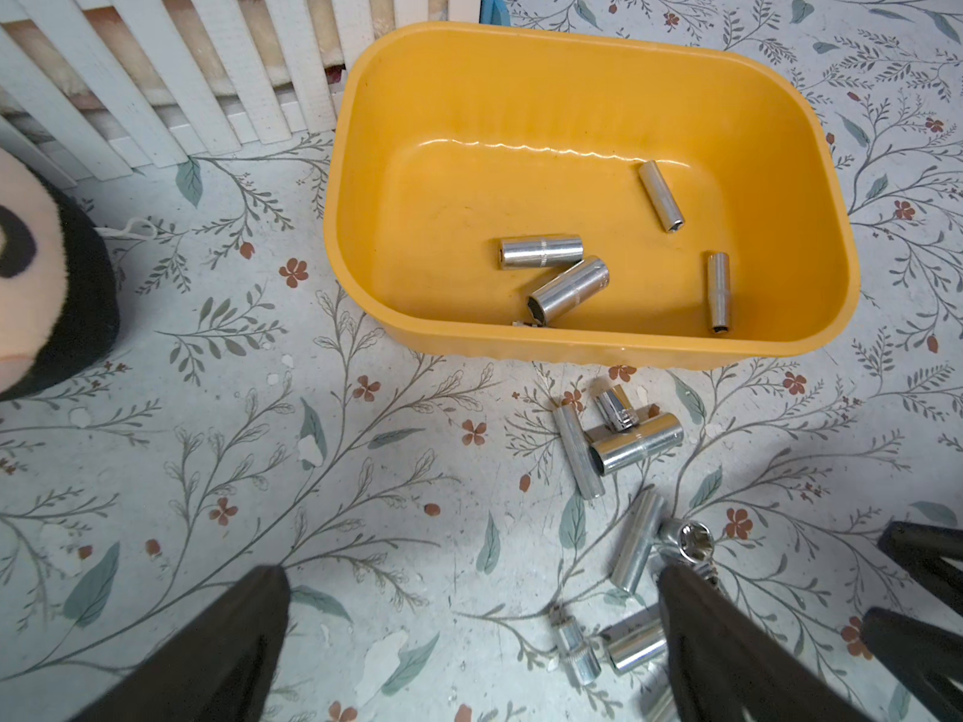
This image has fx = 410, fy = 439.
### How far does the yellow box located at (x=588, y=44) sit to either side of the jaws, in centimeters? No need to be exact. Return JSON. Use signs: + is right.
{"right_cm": 6}

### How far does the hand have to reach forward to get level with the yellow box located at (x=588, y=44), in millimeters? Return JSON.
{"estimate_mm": 201}

